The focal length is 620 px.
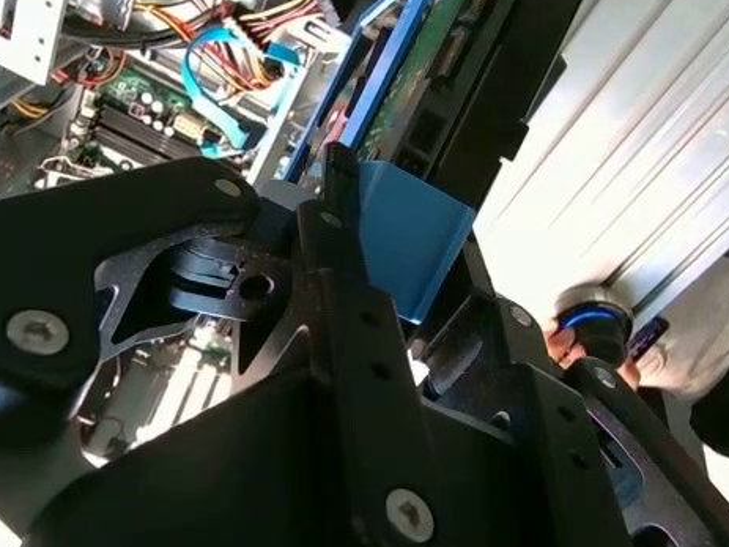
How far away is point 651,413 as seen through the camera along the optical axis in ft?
0.385

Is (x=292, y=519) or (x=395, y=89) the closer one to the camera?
(x=292, y=519)

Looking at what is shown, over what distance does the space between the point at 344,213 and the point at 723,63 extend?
41.7 cm

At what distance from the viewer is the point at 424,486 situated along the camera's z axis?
0.071 meters

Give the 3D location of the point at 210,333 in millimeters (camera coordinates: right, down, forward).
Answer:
(-152, 58, 610)

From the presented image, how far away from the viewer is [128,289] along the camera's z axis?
0.305 ft

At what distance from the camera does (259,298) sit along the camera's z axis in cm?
11.4

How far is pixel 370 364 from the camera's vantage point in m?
0.084

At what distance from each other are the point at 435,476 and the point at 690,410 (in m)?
0.989

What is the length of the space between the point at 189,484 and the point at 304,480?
0.54 inches

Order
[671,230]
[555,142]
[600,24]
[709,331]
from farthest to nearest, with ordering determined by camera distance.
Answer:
[709,331], [671,230], [555,142], [600,24]

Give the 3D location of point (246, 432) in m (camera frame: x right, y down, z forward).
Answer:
(-0.014, 0.019, 0.075)

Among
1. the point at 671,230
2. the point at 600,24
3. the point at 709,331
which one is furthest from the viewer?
the point at 709,331

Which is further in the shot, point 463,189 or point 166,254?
point 463,189

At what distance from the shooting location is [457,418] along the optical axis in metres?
0.094

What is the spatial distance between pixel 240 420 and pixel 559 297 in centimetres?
51.4

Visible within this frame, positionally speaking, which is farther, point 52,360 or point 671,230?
point 671,230

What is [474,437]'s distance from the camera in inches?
3.60

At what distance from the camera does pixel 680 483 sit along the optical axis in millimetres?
101

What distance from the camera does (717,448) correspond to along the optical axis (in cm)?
88.4

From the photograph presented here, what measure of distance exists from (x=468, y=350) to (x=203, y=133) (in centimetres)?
38.7

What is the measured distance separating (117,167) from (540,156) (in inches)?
13.38

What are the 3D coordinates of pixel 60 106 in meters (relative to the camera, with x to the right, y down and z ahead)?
(-0.234, -0.128, 0.465)
